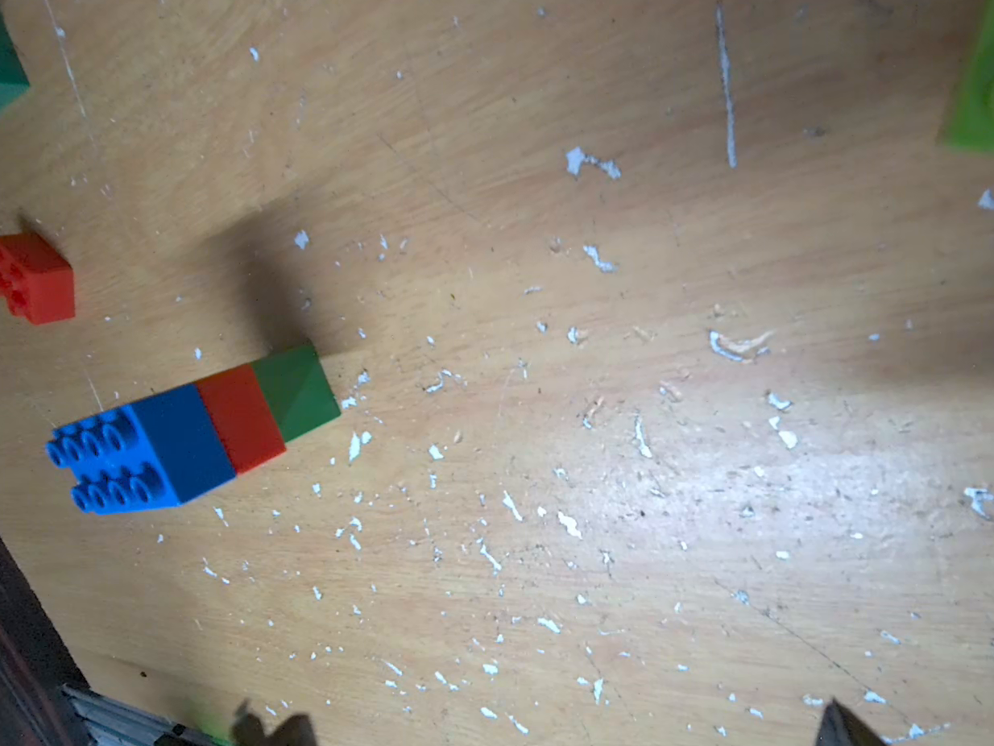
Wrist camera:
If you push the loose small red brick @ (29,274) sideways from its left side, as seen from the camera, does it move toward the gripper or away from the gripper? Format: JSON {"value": "toward the gripper"}
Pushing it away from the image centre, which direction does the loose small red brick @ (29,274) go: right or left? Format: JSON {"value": "left"}
